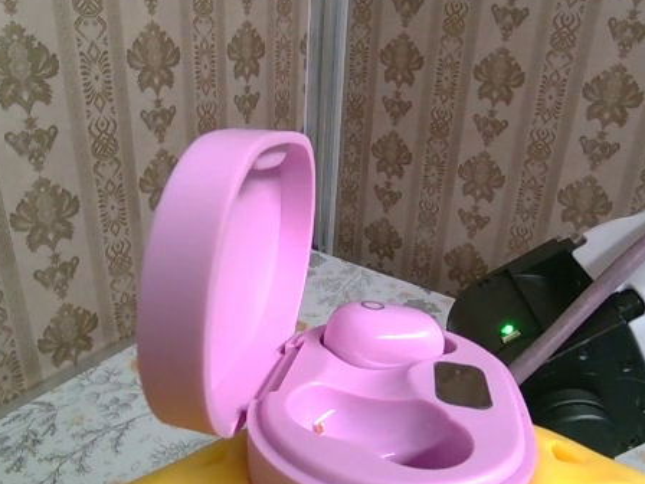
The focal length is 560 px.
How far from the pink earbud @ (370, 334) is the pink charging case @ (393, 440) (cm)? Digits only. 1.9
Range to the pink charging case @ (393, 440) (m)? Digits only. 0.080
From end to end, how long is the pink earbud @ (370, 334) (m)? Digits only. 0.021
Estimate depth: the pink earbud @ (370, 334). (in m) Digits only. 0.093
